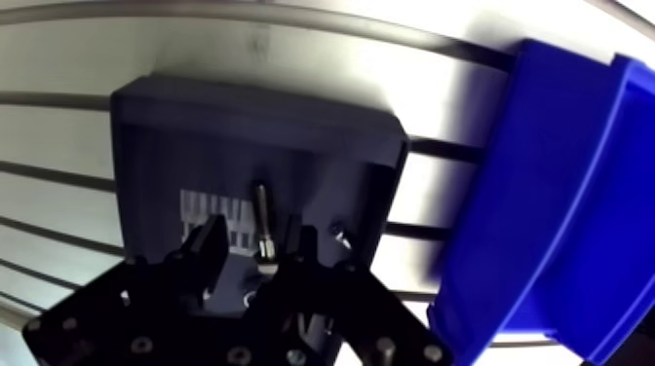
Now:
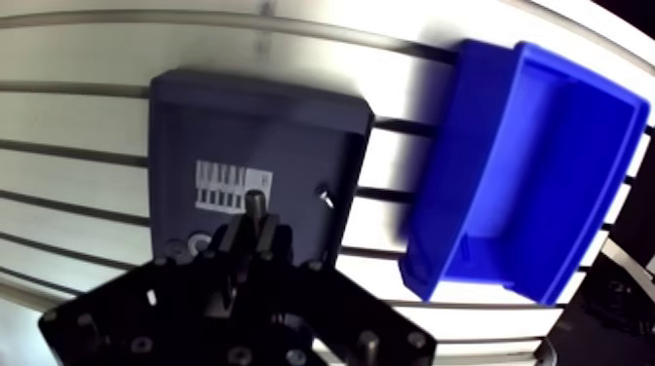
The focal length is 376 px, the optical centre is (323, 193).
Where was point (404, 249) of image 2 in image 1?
[434, 292]
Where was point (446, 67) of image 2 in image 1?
[499, 74]
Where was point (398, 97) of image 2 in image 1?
[434, 111]
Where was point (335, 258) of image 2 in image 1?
hidden
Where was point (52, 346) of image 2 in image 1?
on the gripper
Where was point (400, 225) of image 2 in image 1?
[430, 265]
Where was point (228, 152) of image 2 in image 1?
[217, 181]
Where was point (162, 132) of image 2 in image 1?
[132, 157]
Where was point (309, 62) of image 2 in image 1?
[320, 65]
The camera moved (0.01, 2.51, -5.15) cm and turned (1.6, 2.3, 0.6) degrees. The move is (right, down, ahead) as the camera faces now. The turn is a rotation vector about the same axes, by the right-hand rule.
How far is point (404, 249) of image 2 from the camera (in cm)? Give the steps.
Match in image 1: (434, 292)
Lens distortion: too large to triangulate
Depth ~ 27.8 cm
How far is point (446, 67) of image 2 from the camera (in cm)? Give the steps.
Match in image 1: (499, 74)
Lens distortion: too large to triangulate
Depth ~ 21.4 cm
